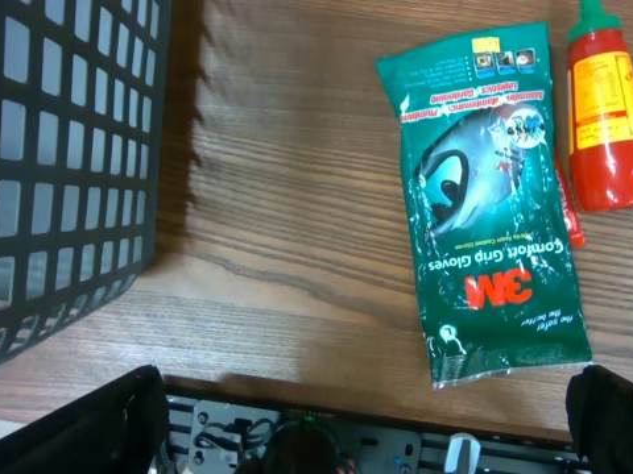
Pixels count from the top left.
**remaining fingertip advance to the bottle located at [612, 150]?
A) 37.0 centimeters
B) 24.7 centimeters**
B

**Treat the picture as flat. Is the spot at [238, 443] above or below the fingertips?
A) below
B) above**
A

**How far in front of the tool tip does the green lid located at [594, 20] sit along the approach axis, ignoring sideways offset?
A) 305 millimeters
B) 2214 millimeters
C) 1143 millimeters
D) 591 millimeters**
A

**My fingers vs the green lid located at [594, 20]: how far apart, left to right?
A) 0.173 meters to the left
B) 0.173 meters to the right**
B

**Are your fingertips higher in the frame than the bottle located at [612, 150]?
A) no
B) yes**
A

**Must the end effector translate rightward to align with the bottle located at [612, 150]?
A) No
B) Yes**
B

